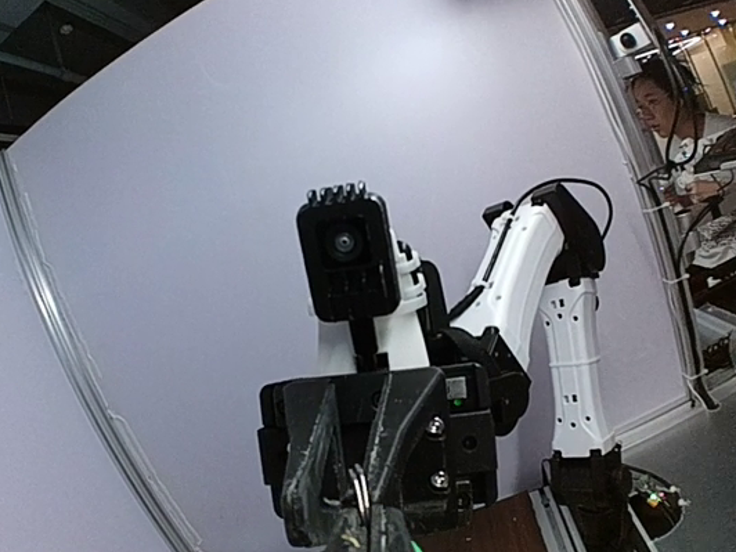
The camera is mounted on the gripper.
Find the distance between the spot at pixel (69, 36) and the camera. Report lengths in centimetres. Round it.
approx. 239 centimetres
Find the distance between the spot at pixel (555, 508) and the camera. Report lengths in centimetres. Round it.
approx. 58 centimetres
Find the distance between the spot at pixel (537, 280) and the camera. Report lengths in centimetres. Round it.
approx. 39 centimetres
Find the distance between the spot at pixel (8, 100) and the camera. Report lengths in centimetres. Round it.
approx. 229 centimetres
